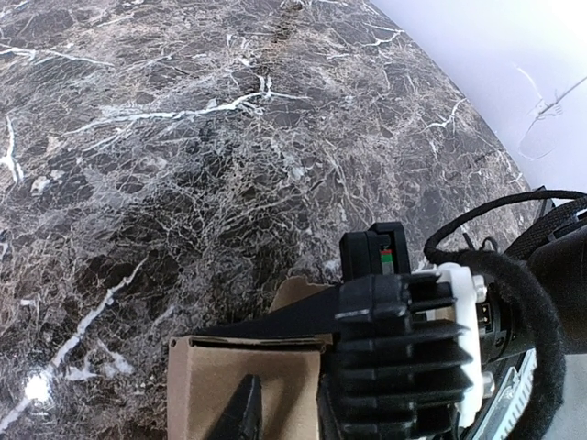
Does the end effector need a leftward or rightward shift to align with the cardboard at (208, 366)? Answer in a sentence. The lateral correction needed for the cardboard at (208, 366) is to the left.
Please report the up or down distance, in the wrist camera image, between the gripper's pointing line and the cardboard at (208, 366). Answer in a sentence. From the hand camera's perspective, the cardboard at (208, 366) is offset from the gripper centerline by 0.8 cm up.
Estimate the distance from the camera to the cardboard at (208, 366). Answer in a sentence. The distance from the camera to the cardboard at (208, 366) is 9.0 cm.
